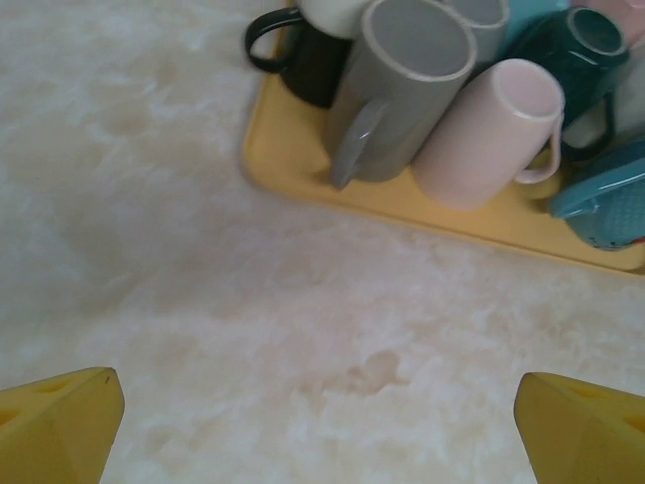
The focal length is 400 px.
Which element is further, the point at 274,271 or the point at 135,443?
the point at 274,271

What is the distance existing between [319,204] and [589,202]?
0.725 ft

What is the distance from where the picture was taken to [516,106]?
25.1cm

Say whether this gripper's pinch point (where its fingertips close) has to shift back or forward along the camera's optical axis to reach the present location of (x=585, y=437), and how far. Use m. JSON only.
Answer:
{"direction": "back", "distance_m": 0.022}

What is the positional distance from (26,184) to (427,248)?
12.08 inches

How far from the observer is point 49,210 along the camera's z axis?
27.9 centimetres

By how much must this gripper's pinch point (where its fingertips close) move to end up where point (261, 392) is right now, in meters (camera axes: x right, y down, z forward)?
(-0.037, 0.063, 0.168)

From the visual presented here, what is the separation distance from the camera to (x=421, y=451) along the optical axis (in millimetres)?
266

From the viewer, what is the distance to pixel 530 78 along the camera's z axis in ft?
0.863

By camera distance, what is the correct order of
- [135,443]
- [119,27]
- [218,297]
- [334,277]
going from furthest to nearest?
1. [119,27]
2. [334,277]
3. [218,297]
4. [135,443]

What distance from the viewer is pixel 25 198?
0.280 metres

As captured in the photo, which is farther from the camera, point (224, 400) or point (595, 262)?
point (595, 262)

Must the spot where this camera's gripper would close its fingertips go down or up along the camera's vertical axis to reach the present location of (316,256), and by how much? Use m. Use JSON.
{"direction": "up", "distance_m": 0.026}

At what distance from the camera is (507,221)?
345mm

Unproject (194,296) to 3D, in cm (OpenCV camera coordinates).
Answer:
(-8.5, 3.6, 27.6)

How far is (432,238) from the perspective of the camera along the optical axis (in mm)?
328

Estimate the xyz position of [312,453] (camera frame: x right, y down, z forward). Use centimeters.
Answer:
(-0.2, 13.4, 25.3)

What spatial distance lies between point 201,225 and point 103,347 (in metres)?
0.105

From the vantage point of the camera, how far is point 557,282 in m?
0.335

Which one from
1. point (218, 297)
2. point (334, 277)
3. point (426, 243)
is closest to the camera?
point (218, 297)

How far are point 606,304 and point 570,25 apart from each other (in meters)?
0.224

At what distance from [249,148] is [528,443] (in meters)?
0.282

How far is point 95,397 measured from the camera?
3.32 inches

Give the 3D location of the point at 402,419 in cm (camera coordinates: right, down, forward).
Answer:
(6.0, 12.0, 27.1)

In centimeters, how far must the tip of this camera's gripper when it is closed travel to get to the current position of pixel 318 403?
18.6

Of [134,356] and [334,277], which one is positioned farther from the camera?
[334,277]

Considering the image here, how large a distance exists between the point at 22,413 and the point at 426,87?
0.239 meters
